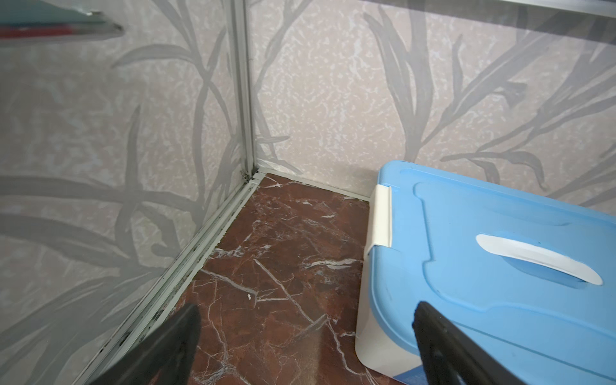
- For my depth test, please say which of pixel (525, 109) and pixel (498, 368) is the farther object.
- pixel (525, 109)
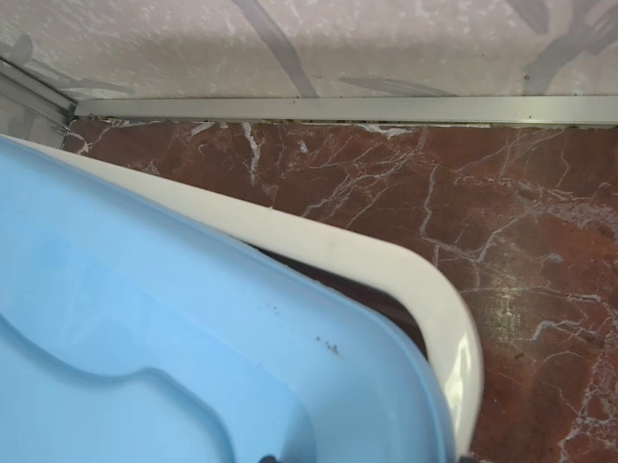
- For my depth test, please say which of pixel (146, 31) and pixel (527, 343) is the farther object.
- pixel (146, 31)
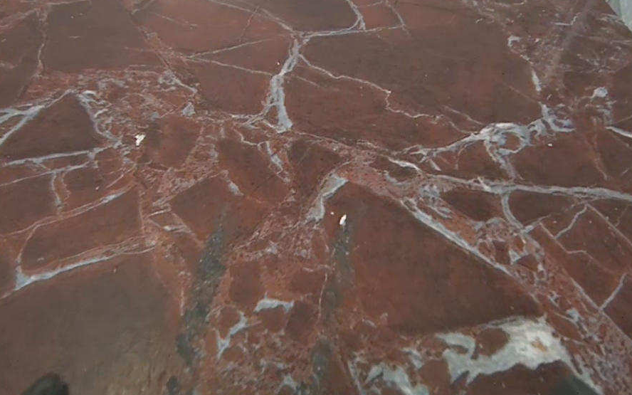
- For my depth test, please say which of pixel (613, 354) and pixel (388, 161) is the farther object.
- pixel (388, 161)
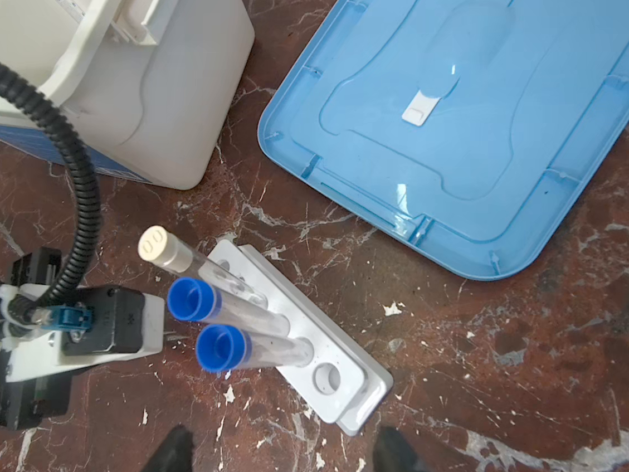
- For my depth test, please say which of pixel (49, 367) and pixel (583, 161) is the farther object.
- pixel (583, 161)
